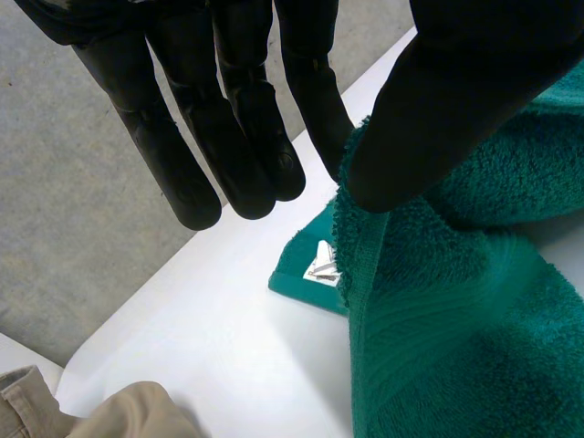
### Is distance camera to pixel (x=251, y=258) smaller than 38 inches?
Yep

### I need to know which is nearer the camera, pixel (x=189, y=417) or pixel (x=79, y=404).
It's pixel (x=189, y=417).

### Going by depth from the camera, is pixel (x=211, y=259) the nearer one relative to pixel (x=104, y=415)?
Nope

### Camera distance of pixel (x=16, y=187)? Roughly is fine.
It's about 23 inches away.

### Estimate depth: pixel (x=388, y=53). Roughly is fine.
Maybe 30 inches.

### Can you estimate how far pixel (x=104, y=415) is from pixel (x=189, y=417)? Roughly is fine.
approx 3 inches

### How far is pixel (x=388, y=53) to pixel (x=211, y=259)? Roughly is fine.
My estimate is 22 inches.

